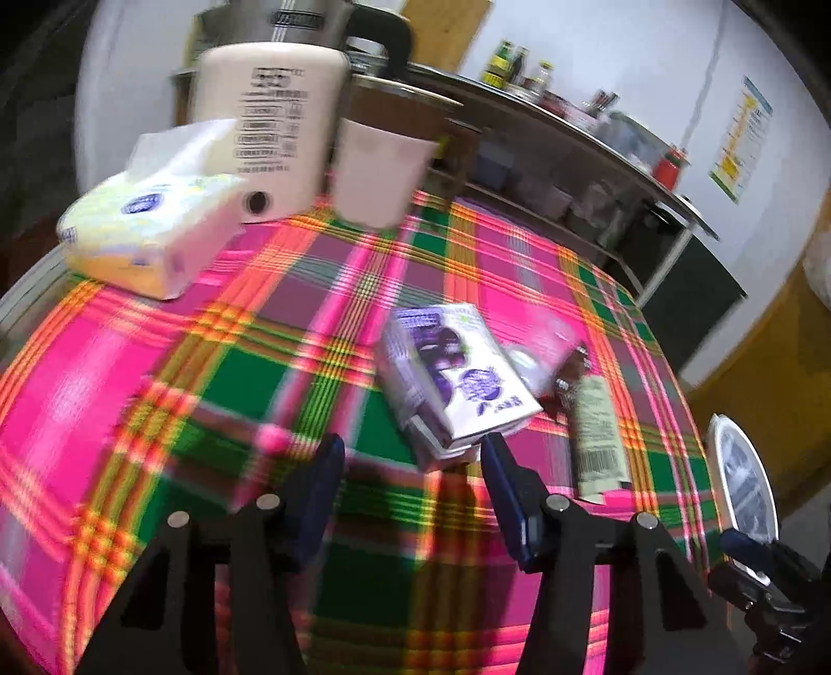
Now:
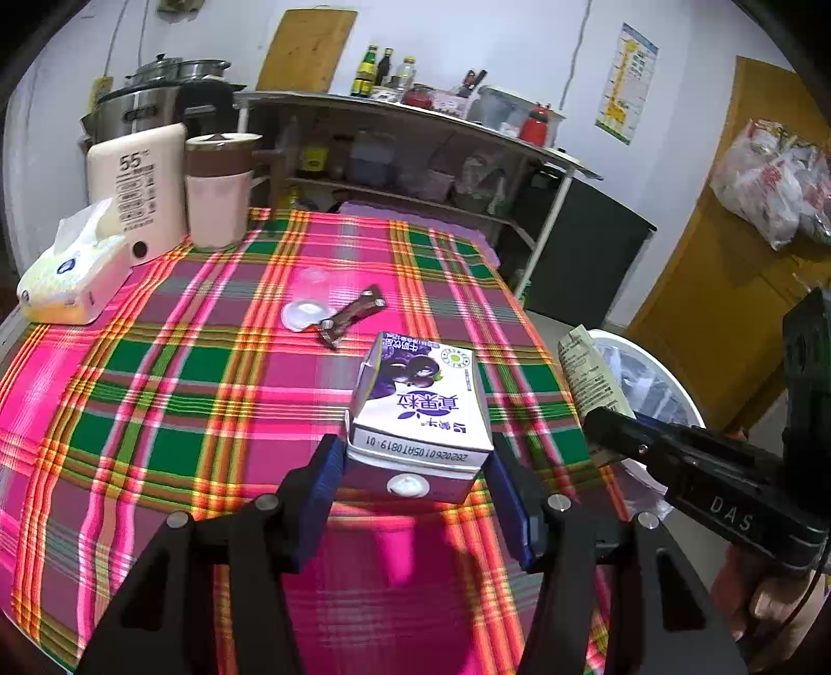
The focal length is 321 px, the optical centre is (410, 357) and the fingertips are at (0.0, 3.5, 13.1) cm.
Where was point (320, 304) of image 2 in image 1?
[530, 353]
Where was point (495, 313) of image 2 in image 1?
[665, 389]
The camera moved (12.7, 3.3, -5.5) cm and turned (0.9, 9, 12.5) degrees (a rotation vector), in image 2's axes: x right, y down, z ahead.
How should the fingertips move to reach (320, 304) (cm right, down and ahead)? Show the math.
In image 1: (530, 353)
Lens distortion: small
With the camera's turn undone = (530, 353) rotated by (-0.9, -9, -12.5) degrees = (473, 339)
Shift in x = 473 − 320 = 153 px
Pixels from centre = 473 − 410 = 63 px
Depth = (focal length × move right − pixels from centre × move ahead) / shift = (321 × 12.7 − 63 × (-5.5)) / 153 = (4076.7 − (-346.5)) / 153 = 4423.2 / 153 = 28.9 cm
Right of the camera ≈ -8.5 cm
Down from the camera ≈ -5.0 cm
Offset = (right, down, depth) − fingertips = (-8.5, -5.0, 28.9) − (0.0, 3.5, 13.1) = (-8.5, -8.5, 15.8) cm
Is that point where the fingertips would close? no
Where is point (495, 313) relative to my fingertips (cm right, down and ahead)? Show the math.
In image 1: (665, 389)
Lens distortion: too large to triangulate
Depth ≈ 34.3 cm
Right of the camera ≈ 9.3 cm
Down from the camera ≈ -4.8 cm
Offset = (right, down, depth) − fingertips = (9.3, -4.8, 34.3) − (0.0, 3.5, 13.1) = (9.3, -8.3, 21.2) cm
Is that point where the fingertips would close? no
